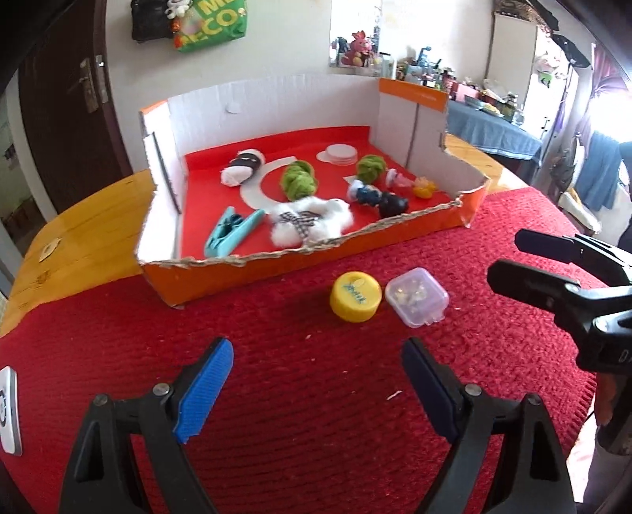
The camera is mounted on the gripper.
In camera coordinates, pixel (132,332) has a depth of 128mm.
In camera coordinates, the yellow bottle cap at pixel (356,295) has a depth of 138mm.
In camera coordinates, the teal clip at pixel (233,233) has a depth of 159mm.
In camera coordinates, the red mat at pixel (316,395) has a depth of 113mm.
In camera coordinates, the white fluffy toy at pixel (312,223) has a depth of 157mm.
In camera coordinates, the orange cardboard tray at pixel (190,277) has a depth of 119mm.
